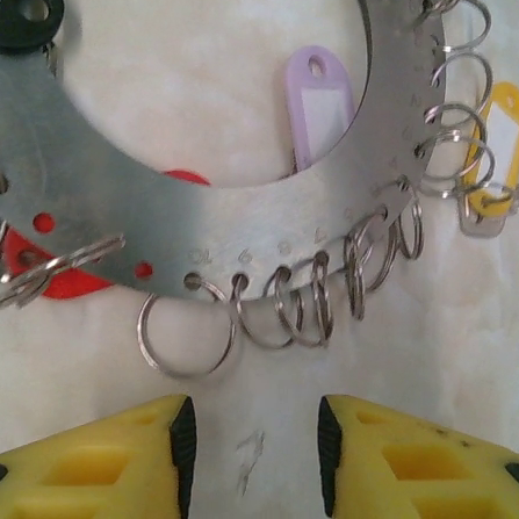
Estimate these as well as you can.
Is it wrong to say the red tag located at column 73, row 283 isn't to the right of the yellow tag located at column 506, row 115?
no
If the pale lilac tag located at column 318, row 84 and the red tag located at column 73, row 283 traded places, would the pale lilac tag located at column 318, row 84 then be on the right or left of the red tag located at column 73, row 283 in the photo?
left
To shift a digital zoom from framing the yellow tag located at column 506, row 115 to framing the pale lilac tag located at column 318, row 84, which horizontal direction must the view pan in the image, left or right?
left
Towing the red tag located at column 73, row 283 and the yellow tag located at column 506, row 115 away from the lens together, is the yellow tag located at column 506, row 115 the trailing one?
no
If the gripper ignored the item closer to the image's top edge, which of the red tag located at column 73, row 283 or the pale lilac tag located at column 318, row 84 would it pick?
the red tag
